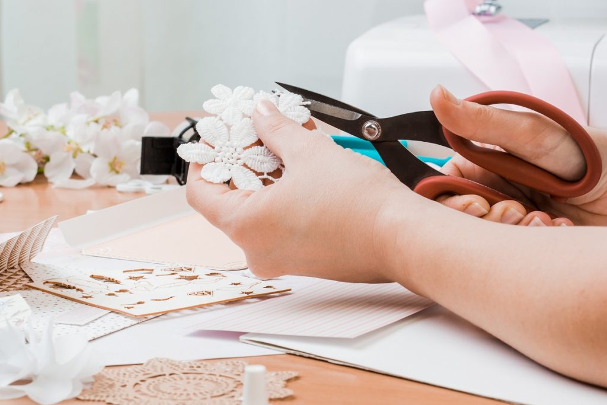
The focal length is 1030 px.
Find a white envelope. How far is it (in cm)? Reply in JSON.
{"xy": [153, 234], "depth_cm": 73.5}
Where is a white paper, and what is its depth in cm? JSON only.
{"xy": [325, 310], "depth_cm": 55.5}
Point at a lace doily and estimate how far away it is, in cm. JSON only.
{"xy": [239, 137], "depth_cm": 60.4}
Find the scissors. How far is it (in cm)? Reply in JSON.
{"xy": [460, 145], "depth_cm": 60.3}
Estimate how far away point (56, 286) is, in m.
0.585
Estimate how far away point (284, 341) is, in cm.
51.8
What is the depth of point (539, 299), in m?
0.475
